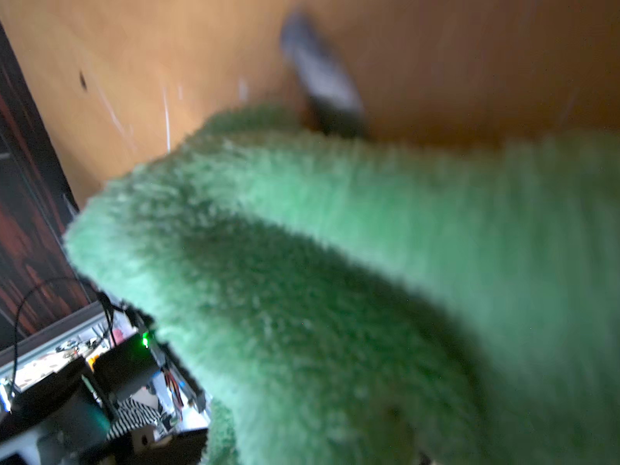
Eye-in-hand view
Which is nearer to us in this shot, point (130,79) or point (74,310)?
point (130,79)
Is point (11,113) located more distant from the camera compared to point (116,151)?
yes
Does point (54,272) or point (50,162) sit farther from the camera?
point (54,272)
